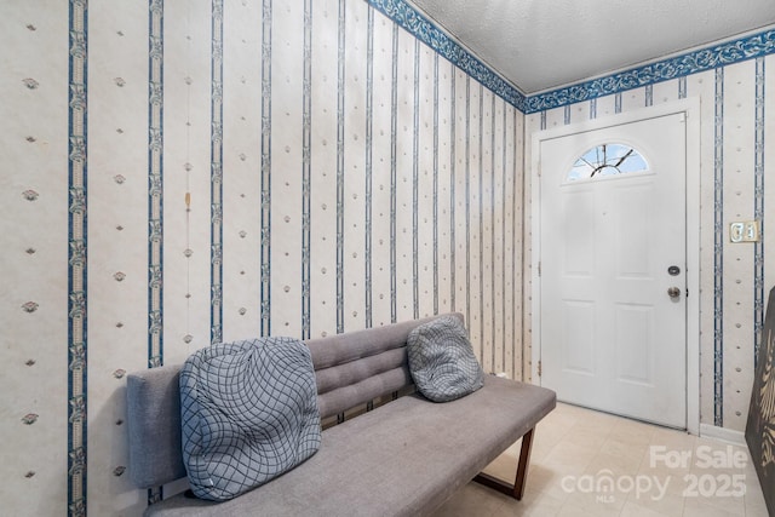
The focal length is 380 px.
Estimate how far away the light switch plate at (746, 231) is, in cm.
240.2
